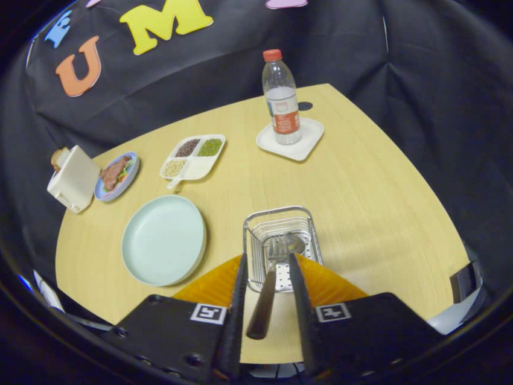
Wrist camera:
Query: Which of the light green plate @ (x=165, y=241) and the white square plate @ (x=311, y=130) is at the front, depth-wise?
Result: Pretty sure it's the light green plate.
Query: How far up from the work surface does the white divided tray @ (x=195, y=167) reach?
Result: I'd say 0.017 m.
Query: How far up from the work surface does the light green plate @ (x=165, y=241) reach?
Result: It's 0.022 m tall.
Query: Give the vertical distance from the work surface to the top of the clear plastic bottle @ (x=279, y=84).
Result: Its top is 0.225 m up.
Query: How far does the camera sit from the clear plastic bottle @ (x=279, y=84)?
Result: Close to 0.308 m.
